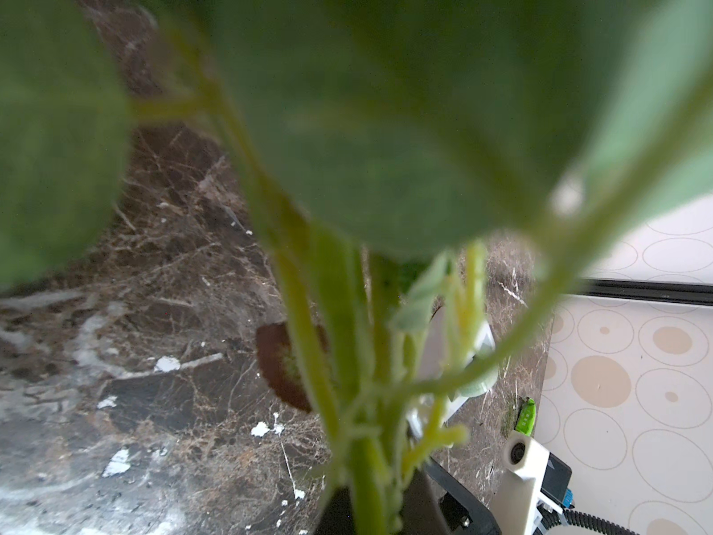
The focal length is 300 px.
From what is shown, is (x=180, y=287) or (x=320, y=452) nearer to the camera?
(x=180, y=287)

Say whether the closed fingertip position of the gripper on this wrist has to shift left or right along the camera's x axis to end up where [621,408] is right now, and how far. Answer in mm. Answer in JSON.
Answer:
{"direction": "right", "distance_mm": 528}

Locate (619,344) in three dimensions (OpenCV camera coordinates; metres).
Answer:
(0.585, 0.159, 0.623)

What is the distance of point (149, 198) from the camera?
0.452 feet

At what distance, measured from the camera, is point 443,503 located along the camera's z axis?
24.9 cm

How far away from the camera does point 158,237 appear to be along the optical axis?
0.140 metres

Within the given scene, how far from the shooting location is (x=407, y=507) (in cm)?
6.1

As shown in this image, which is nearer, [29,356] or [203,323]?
[29,356]

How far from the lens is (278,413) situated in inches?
7.24

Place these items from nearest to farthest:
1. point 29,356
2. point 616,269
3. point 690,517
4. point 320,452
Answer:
1. point 29,356
2. point 320,452
3. point 690,517
4. point 616,269

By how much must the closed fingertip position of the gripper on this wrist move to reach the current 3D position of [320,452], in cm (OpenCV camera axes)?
(-3.0, 6.8, 11.2)

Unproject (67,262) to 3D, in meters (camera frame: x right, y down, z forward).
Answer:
(-0.107, -0.002, 0.120)

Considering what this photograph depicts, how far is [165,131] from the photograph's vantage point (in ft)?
0.462

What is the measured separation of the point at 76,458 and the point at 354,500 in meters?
0.127

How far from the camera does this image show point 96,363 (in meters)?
0.127

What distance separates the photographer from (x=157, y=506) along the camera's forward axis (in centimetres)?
14.3

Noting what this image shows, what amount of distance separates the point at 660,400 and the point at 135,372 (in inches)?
32.17

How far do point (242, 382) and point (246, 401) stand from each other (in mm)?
11

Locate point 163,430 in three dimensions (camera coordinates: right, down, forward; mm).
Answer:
(-88, 70, 144)

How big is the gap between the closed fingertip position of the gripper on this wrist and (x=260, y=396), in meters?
0.103

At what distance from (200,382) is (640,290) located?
866 mm

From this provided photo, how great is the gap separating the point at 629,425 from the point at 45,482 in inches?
31.60

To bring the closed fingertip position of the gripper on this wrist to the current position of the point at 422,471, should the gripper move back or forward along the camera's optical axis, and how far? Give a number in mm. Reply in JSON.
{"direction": "back", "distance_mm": 24}

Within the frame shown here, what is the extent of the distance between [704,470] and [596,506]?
17.9 cm

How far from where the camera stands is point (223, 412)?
0.530 feet

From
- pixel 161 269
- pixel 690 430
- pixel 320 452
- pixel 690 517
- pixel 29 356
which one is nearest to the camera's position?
pixel 29 356

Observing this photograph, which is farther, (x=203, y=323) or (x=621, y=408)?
(x=621, y=408)
